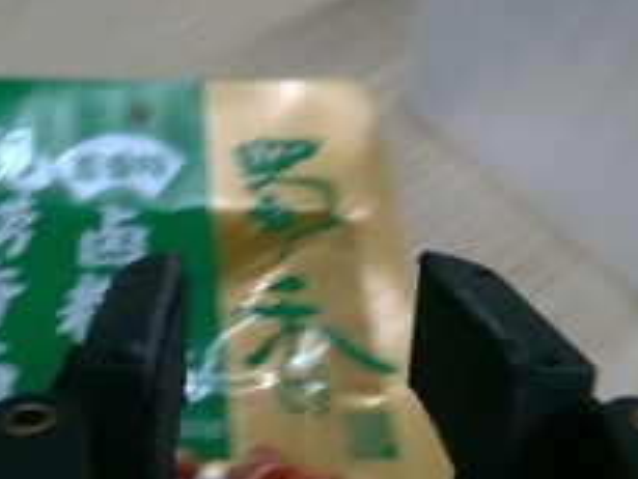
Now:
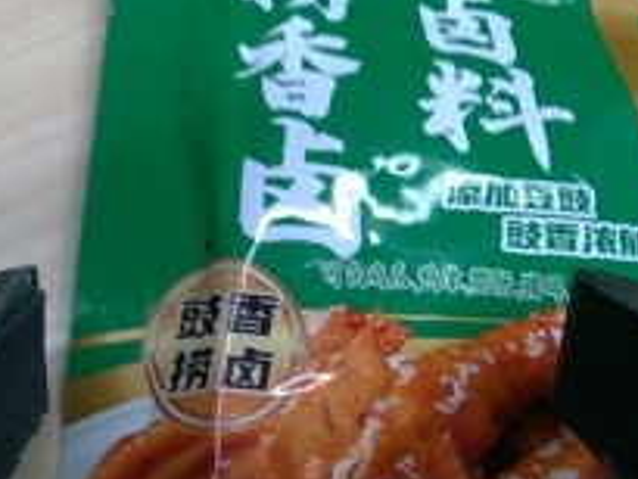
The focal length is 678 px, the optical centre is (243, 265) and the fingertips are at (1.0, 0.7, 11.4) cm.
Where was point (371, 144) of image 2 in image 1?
[24, 344]
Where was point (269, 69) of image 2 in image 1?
out of view
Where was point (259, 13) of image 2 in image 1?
out of view
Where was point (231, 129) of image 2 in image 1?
out of view
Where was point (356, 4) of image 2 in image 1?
[35, 239]
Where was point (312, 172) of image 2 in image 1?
out of view
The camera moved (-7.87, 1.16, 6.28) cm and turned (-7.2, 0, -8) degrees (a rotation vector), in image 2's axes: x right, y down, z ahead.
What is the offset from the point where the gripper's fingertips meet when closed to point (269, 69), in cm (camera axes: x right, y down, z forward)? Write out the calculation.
In image 1: out of view, so can't triangulate
Depth by eye ~ 13.0 cm
Right of the camera = (x - centre x) * depth / focal length = (269 - 243) * 13.0 / 678 = 0.5 cm
Down from the camera = (y - centre y) * depth / focal length = (69 - 265) * 13.0 / 678 = -3.8 cm
From the fingertips = (right, down, depth) - fingertips = (0.5, -3.8, 13.0) - (1.0, 0.7, 11.4) = (-0.5, -4.5, 1.6) cm
Would closing now pinch that exact spot? no
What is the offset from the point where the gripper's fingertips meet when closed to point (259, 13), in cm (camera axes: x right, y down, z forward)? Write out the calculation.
In image 1: out of view, so can't triangulate
Depth by eye ~ 13.6 cm
Right of the camera = (x - centre x) * depth / focal length = (259 - 243) * 13.6 / 678 = 0.3 cm
Down from the camera = (y - centre y) * depth / focal length = (13 - 265) * 13.6 / 678 = -5.1 cm
From the fingertips = (right, down, depth) - fingertips = (0.3, -5.1, 13.6) - (1.0, 0.7, 11.4) = (-0.7, -5.8, 2.2) cm
Would closing now pinch that exact spot? no
